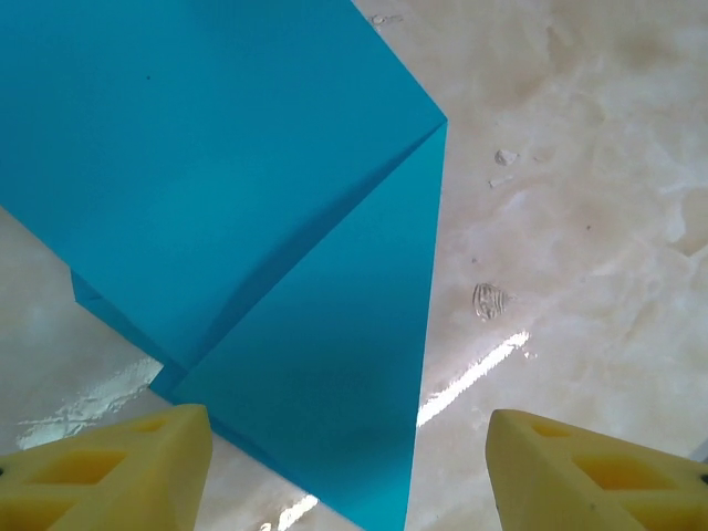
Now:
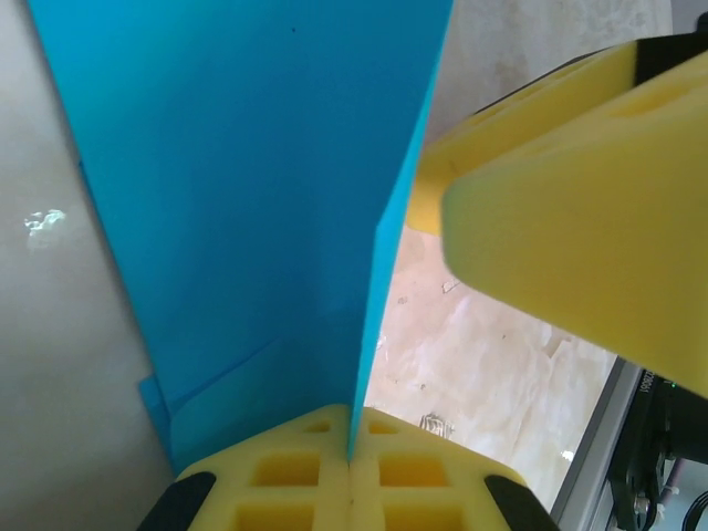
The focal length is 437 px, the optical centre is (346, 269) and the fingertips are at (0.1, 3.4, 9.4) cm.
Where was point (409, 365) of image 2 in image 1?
[456, 241]
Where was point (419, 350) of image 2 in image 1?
[468, 231]
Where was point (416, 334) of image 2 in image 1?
[462, 218]
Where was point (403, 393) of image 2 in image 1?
[449, 263]
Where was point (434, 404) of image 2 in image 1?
[490, 276]
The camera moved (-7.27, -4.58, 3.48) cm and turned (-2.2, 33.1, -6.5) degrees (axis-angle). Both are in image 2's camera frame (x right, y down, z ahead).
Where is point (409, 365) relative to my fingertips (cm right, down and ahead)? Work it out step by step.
Match in image 1: (456, 241)
Lens distortion: small
With the camera's turn undone = (456, 241) rotated by (2.2, -33.1, 6.5) degrees = (200, 221)
Shift in x = 200 − 409 = -209 px
Pixels from centre = 200 − 346 = -146 px
Depth = (focal length × move right − pixels from centre × move ahead) ÷ shift = (437 × (-7.27) − (-146) × 3.48) ÷ (-209) = (-3176.99 − (-508.08)) ÷ (-209) = -2668.91 ÷ (-209) = 12.8 cm
Right of the camera = (x − centre x) × depth ÷ focal length = (409 − 346) × 12.8 ÷ 437 = 1.8 cm
Down from the camera = (y − centre y) × depth ÷ focal length = (365 − 269) × 12.8 ÷ 437 = 2.8 cm
From the fingertips = (right, down, depth) − fingertips = (1.8, 2.8, 12.8) − (0.1, 3.4, 9.4) = (1.7, -0.6, 3.4) cm
Between the fingers? no
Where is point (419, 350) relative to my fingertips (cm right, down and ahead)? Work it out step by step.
Match in image 1: (468, 231)
Lens distortion: small
With the camera's turn undone = (468, 231) rotated by (2.2, -33.1, 6.5) degrees = (213, 213)
Shift in x = 213 − 419 = -206 px
Pixels from centre = 213 − 346 = -133 px
Depth = (focal length × move right − pixels from centre × move ahead) ÷ shift = (437 × (-7.27) − (-133) × 3.48) ÷ (-206) = (-3176.99 − (-462.84)) ÷ (-206) = -2714.15 ÷ (-206) = 13.2 cm
Right of the camera = (x − centre x) × depth ÷ focal length = (419 − 346) × 13.2 ÷ 437 = 2.2 cm
Down from the camera = (y − centre y) × depth ÷ focal length = (350 − 269) × 13.2 ÷ 437 = 2.4 cm
From the fingertips = (right, down, depth) − fingertips = (2.2, 2.4, 13.2) − (0.1, 3.4, 9.4) = (2.1, -1.0, 3.8) cm
Between the fingers? no
